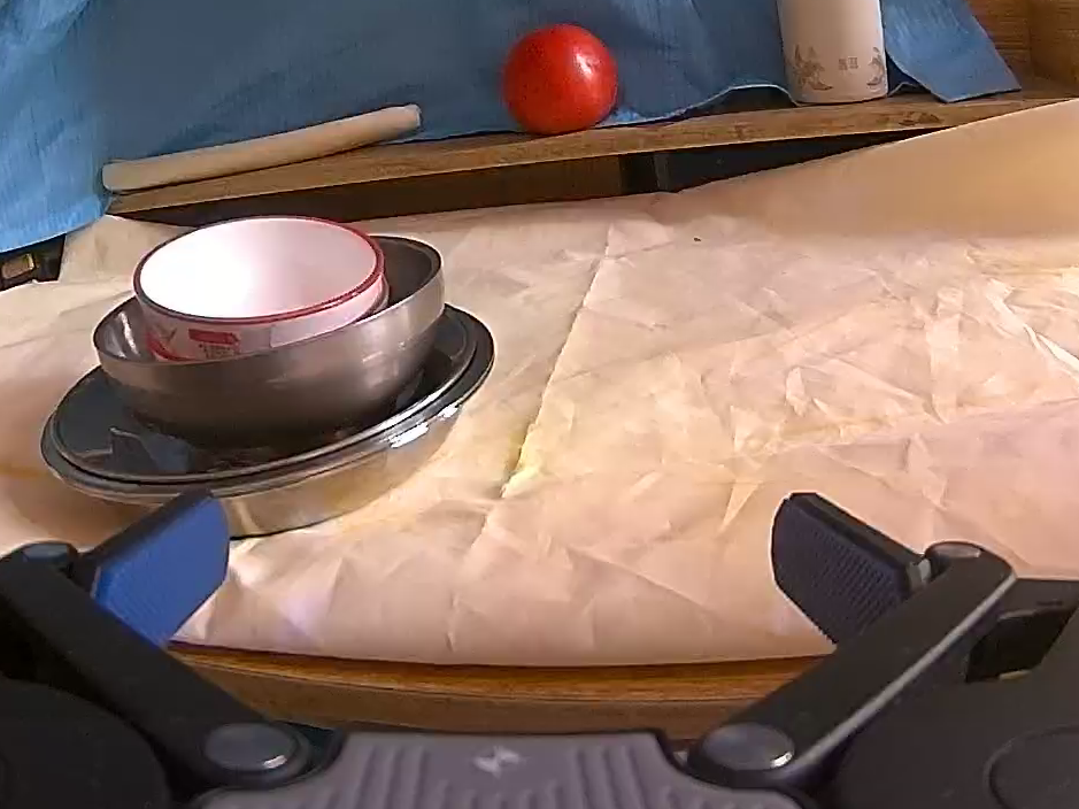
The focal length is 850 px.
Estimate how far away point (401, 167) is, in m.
0.528
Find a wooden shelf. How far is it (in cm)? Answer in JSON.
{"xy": [606, 152], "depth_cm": 49.7}
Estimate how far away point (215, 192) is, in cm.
56.8
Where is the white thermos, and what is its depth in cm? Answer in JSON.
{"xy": [830, 14], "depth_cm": 46.6}
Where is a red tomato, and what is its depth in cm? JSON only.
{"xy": [560, 79], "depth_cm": 49.5}
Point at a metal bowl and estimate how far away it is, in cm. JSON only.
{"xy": [284, 376], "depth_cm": 24.4}
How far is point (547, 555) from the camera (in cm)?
19.5
